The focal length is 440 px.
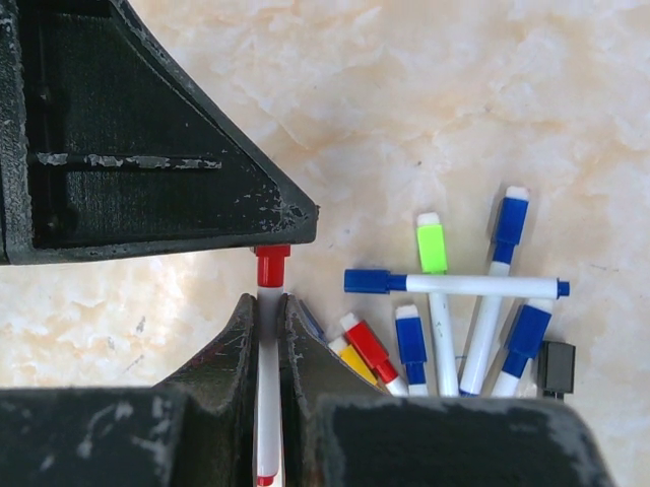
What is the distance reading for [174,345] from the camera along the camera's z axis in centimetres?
26.5

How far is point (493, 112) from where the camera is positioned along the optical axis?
0.248m

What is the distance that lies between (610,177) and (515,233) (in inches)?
2.26

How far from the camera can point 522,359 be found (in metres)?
0.217

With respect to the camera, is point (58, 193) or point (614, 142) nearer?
point (58, 193)

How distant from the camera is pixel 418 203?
248 mm

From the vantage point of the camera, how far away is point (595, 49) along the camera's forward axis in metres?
0.242

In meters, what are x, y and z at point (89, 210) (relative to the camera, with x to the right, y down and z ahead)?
(-0.059, -0.008, 0.105)

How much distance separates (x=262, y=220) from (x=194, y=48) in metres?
0.216

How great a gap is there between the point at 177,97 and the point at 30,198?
4.5cm

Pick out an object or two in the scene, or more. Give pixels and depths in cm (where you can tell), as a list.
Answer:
- white pen (268, 405)
- red cap (271, 266): 13.8 cm

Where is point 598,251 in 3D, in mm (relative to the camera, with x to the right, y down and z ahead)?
(135, 4, 229)

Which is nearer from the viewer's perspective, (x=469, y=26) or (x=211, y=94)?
(x=469, y=26)

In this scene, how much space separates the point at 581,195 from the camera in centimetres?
23.4

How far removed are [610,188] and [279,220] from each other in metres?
0.187

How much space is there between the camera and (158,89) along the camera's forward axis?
0.111 m

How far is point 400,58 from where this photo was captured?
262mm

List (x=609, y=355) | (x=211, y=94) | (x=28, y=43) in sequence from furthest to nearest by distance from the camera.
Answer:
(x=211, y=94) → (x=609, y=355) → (x=28, y=43)
